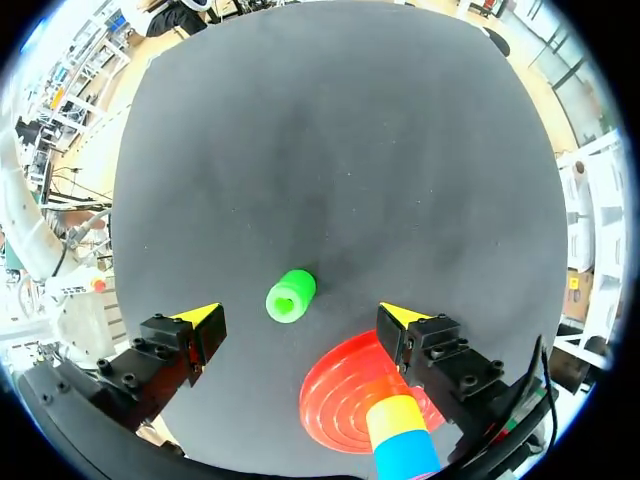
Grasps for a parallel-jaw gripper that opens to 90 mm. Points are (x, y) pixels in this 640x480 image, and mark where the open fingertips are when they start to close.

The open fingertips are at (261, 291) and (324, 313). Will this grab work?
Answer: Yes

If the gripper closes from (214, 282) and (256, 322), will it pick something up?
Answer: No

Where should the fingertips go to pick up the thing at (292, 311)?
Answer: [[271, 270], [321, 311]]

